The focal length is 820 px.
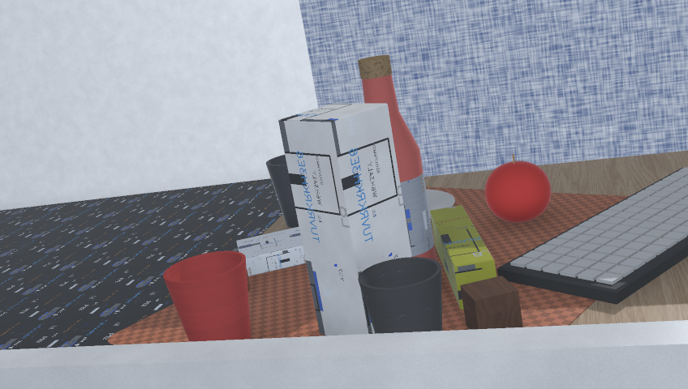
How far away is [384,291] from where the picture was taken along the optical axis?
0.62 metres

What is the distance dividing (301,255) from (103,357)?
567 millimetres

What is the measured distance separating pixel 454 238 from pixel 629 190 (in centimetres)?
31.6

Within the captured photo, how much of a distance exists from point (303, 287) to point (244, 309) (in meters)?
0.15

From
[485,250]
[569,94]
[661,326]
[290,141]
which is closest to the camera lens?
[661,326]

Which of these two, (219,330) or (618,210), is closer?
(219,330)

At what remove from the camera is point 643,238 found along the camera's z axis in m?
0.80

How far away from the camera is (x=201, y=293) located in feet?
2.31

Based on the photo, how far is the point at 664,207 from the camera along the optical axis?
87.2cm

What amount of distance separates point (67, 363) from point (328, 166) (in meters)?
0.33

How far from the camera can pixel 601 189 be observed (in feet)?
3.39

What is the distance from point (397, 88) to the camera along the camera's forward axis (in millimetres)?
1367

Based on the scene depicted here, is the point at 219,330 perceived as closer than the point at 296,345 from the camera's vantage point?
No

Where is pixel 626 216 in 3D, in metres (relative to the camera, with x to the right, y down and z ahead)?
(0.298, 0.023, 0.865)

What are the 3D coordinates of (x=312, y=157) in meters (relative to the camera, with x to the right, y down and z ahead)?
(-0.026, -0.031, 0.682)

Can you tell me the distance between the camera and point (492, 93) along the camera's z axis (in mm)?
1330

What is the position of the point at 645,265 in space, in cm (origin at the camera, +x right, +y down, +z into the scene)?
(27.2, 6.4, 74.2)

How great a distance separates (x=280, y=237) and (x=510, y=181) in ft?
0.92

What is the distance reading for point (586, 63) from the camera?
50.35 inches

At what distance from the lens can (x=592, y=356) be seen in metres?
0.31

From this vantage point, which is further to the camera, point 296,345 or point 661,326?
point 296,345

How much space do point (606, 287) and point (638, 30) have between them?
2.181ft

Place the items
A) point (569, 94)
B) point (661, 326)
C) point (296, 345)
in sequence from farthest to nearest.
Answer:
point (569, 94), point (296, 345), point (661, 326)
